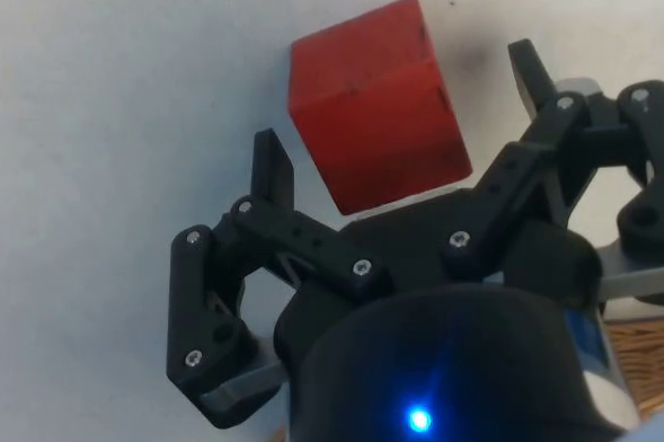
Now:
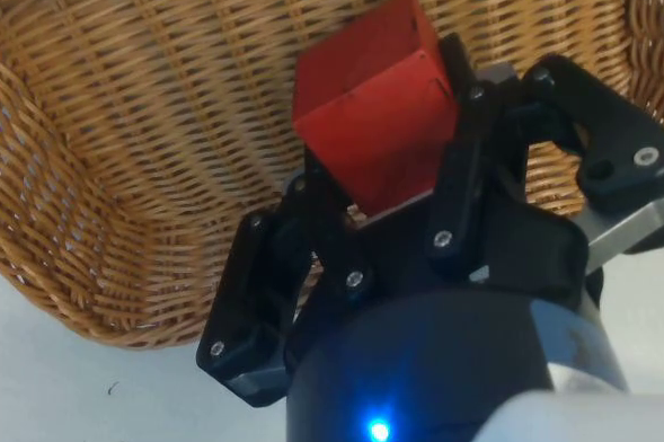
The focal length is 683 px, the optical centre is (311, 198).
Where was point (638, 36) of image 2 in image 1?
out of view
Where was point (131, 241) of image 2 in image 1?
out of view
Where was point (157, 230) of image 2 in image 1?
out of view
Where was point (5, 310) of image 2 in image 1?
out of view
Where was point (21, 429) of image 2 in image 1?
out of view
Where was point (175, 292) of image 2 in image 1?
out of view
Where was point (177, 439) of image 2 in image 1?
out of view
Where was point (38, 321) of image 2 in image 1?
out of view
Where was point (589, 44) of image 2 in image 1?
out of view
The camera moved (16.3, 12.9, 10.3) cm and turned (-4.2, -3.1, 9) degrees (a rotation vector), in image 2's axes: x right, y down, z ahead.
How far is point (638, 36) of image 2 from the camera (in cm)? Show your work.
In image 1: out of view, so can't triangulate
Depth by eye ≈ 28.2 cm
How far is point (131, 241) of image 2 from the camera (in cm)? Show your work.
In image 1: out of view, so can't triangulate
Depth by eye ≈ 33.1 cm
